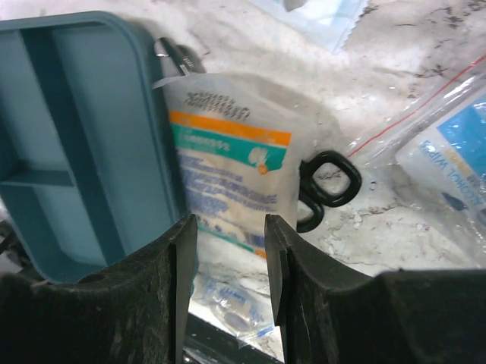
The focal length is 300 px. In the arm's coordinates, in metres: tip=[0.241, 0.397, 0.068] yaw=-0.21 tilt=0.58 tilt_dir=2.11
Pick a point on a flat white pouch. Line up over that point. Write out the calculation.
Flat white pouch: at (228, 167)
Going straight down, the gripper lands at: (247, 200)
Offset right in the image ≈ -0.014 m
Offset up in the image ≈ 0.016 m
Image right, in the arm's axes = (cos(yaw), sin(yaw)) = (cos(-0.21), sin(-0.21)) = (0.978, -0.208)
Image up, in the arm's axes = (-sin(yaw), cos(yaw)) = (0.208, 0.978)
Move = offset right × image right + offset up × image up = -0.014 × (0.978, -0.208) + 0.016 × (0.208, 0.978) = (-0.010, 0.019) m
New position = tip + move = (0.241, 0.397) + (-0.010, 0.019) = (0.231, 0.416) m
Length of the move = √((-0.010)² + 0.019²) = 0.021 m
Lined up before moving (within 0.02 m)? 0.021 ≥ 0.02, so no
